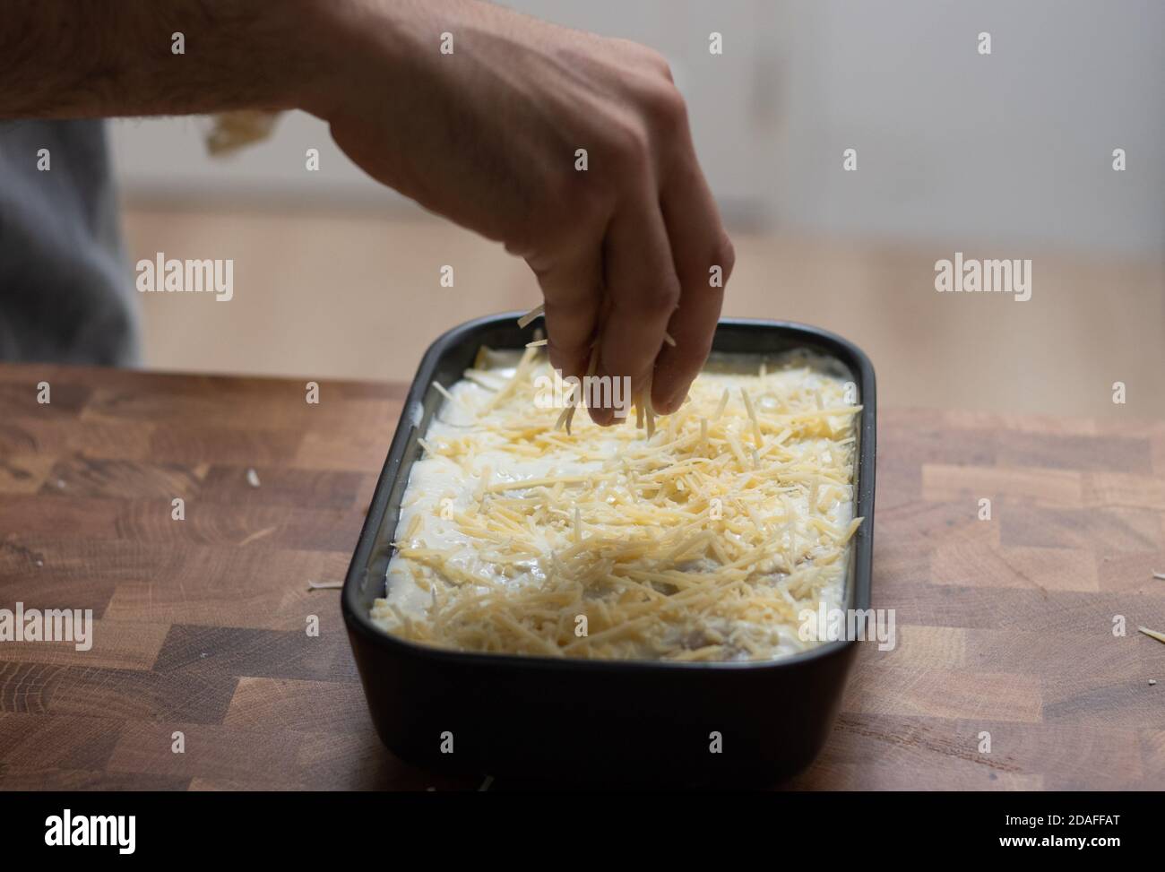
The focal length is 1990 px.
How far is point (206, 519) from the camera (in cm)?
74.4
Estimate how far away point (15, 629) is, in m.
0.690
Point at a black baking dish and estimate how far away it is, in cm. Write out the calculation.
Position in the image: (593, 690)
Endpoints: (356, 648), (868, 607)
Apparent span = √((868 − 356)² + (648 − 607)²) = 514 px
Actual span ≈ 15.5 cm
Depth = focal length × actual span ÷ apparent span = 1990 × 15.5 ÷ 514 = 60.0 cm
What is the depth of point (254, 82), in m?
0.593
